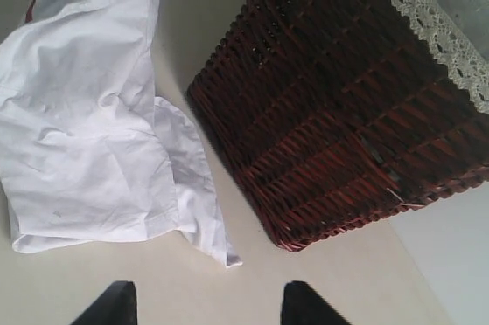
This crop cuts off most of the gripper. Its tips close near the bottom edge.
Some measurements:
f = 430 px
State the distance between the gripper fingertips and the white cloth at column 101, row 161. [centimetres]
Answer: Approx. 42.7 cm.
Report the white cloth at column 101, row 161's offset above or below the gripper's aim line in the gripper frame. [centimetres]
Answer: Down by 7.2 cm.
